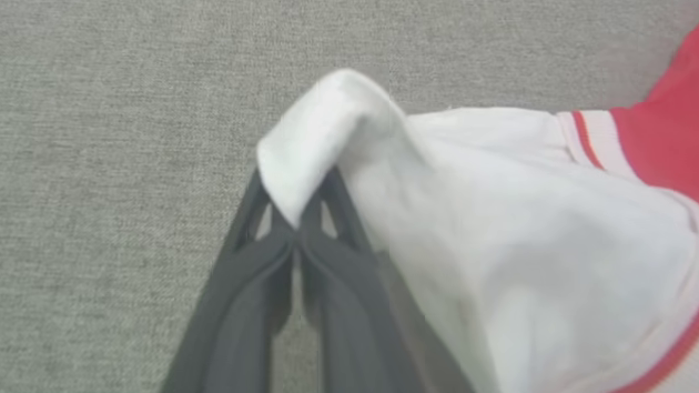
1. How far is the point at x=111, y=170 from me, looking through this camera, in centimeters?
Its depth is about 17 cm.
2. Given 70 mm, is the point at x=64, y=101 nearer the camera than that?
no
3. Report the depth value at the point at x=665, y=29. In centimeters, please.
That's 24 cm.
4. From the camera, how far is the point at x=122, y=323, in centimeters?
15 cm, roughly.
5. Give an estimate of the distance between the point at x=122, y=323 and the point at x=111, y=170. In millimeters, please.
Best guess: 50 mm.
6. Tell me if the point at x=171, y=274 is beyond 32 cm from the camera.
no
